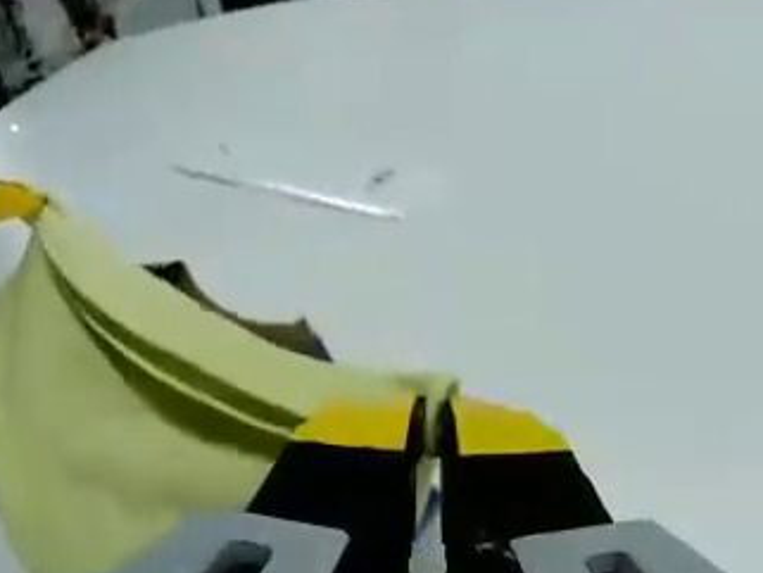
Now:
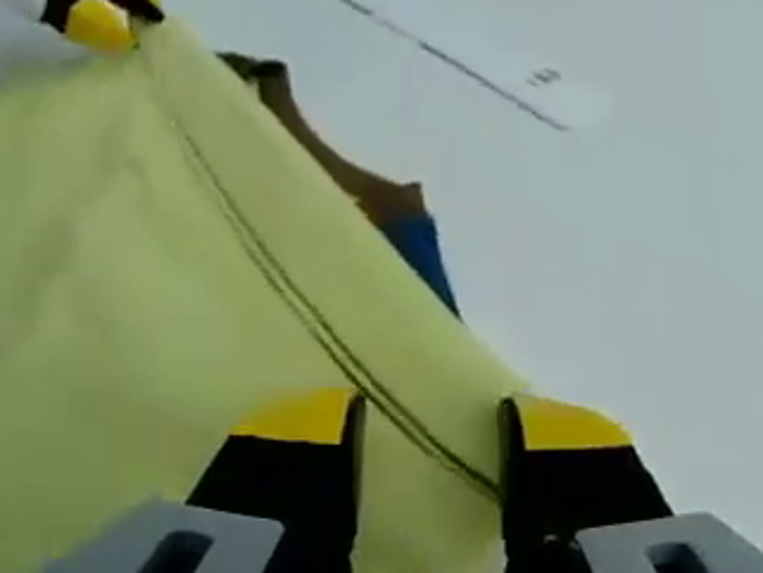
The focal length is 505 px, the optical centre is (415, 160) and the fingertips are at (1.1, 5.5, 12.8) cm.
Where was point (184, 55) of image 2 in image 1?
[107, 265]
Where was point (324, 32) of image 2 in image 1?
[208, 215]
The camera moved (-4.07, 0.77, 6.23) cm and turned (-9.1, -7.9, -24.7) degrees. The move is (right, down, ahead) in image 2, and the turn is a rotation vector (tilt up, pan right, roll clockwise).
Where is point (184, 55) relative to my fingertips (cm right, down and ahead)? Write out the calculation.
Match in image 1: (107, 265)
Lens distortion: too large to triangulate
Depth ~ 25.3 cm
Right of the camera ~ -12.7 cm
Down from the camera ~ -5.8 cm
Offset = (right, down, depth) - fingertips = (-12.7, -5.8, 25.3) - (1.1, 5.5, 12.8) = (-13.8, -11.3, 12.5) cm
Between the fingers? no
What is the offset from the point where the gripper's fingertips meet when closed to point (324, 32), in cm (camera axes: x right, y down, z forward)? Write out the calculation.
Match in image 1: (208, 215)
Lens distortion: too large to triangulate
Depth ~ 31.5 cm
Right of the camera ~ -5.9 cm
Down from the camera ~ -8.3 cm
Offset = (right, down, depth) - fingertips = (-5.9, -8.3, 31.5) - (1.1, 5.5, 12.8) = (-7.0, -13.8, 18.7) cm
Between the fingers? no
